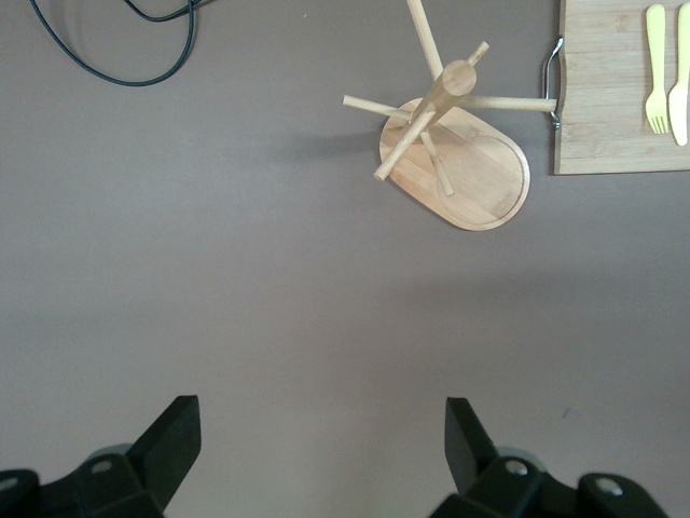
**Question:** Could you estimate how far the spot at pixel x=612, y=99 is from the camera? (Unit: mm) No need to be exact.
**Answer:** 548 mm

**Question:** Depth to the spot at pixel x=473, y=462, please. (Unit: mm) No need to be exact.
**Answer:** 115 mm

**Question:** how far is it the spot at pixel x=523, y=364 to the spot at pixel x=473, y=462
(Unit: mm) No need to be exact.
**Answer:** 564 mm

**Question:** Please determine how far apart the spot at pixel x=107, y=202 and the spot at pixel x=672, y=72 are. (Unit: mm) No need to be exact.
**Answer:** 784 mm

**Question:** what is distance of the spot at pixel x=523, y=364 to the camera
(Unit: mm) No need to be exact.
**Answer:** 622 mm

**Question:** Can you tell how far the spot at pixel x=25, y=473 is from the camera? (Unit: mm) No need to be exact.
**Answer:** 107 mm

**Question:** From where this photo was taken, how far away is the spot at pixel x=672, y=72? (Unit: mm) No need to be exact.
**Answer:** 538 mm

